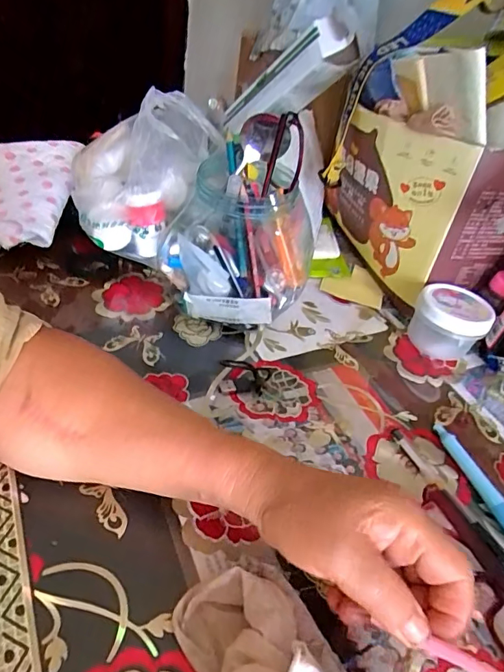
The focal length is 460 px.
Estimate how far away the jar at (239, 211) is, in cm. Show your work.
Opposite edges: (251, 116), (250, 325)
Real size: about 19.6 cm
Size in the image = sqrt((251 - 250)^2 + (325 - 116)^2) = 209 px
Depth = focal length * real size / size in the image = 460 * 19.6 / 209 = 43.1 cm
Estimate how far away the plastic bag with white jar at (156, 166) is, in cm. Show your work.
Opposite edges: (183, 93), (99, 247)
Real size: about 18.2 cm
Size in the image = sqrt((183 - 99)^2 + (247 - 93)^2) = 175 px
Depth = focal length * real size / size in the image = 460 * 18.2 / 175 = 47.8 cm
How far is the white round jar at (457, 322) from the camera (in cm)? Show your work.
Opposite edges: (418, 294), (490, 330)
Real size: about 7.8 cm
Size in the image = sqrt((490 - 418)^2 + (330 - 294)^2) = 80 px
Depth = focal length * real size / size in the image = 460 * 7.8 / 80 = 44.9 cm
